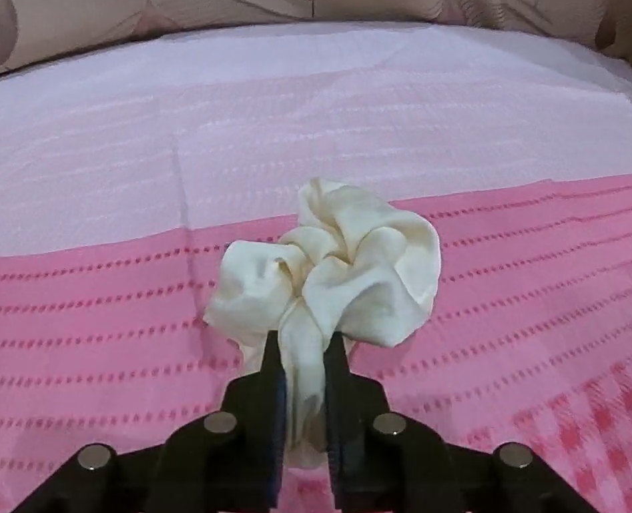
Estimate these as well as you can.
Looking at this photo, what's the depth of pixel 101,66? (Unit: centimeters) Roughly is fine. About 28 centimeters.
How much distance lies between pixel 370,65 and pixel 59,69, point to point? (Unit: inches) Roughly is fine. About 11 inches.
